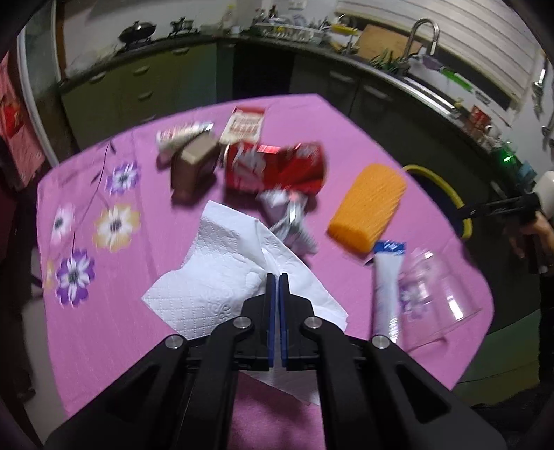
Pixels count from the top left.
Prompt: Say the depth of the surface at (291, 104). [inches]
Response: 16.0 inches

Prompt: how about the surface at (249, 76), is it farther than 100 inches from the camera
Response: no

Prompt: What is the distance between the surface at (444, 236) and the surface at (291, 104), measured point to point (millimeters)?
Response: 387 millimeters

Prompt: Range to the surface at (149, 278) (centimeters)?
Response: 18.2 centimeters

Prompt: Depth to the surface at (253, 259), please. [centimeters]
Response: 13.4 centimeters

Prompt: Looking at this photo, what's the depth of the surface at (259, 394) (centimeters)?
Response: 13.6 centimeters

